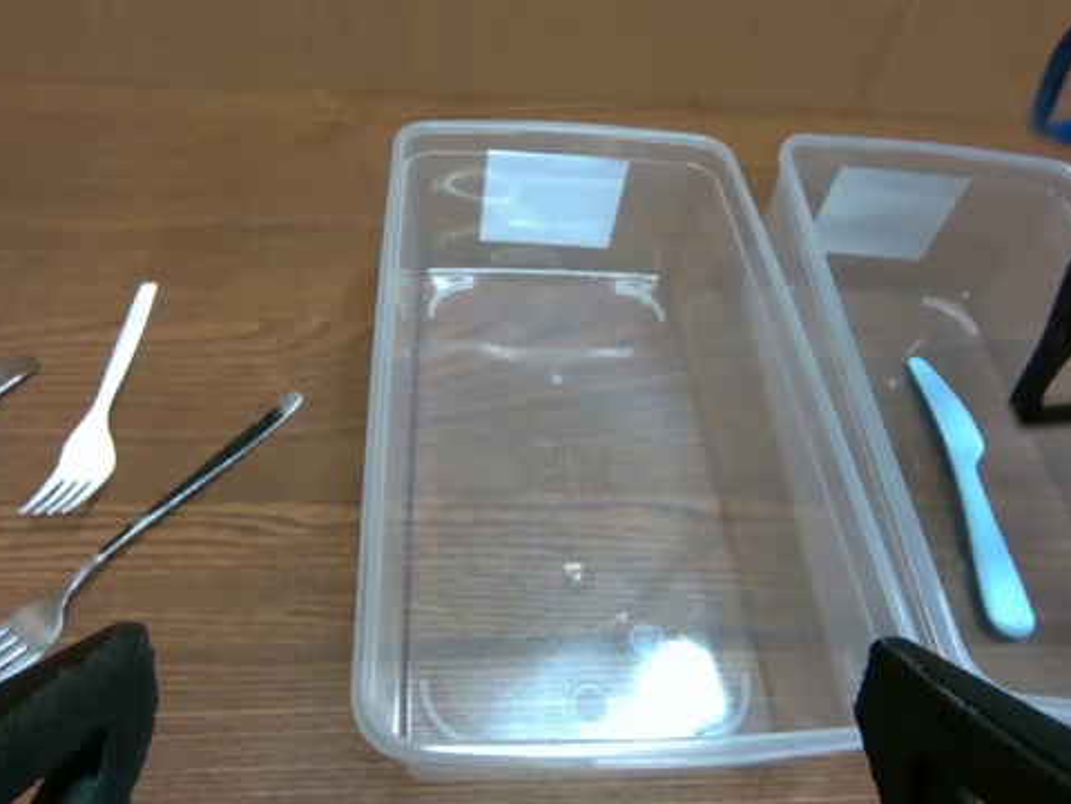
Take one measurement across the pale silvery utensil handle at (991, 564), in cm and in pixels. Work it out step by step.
True size ≈ 9.3 cm
Edges: (956, 465), (1018, 637)
Apparent size = sqrt((1018 - 956)^2 + (637 - 465)^2) = 183 px
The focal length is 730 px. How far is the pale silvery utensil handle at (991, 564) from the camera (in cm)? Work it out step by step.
Depth = focal length * true size / apparent size = 730 * 9.3 / 183 = 37.1 cm
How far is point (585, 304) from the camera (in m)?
0.454
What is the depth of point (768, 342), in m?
0.338
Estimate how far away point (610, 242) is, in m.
0.450
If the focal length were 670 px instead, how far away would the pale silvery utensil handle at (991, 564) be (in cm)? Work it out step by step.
Depth = focal length * true size / apparent size = 670 * 9.3 / 183 = 34.0 cm
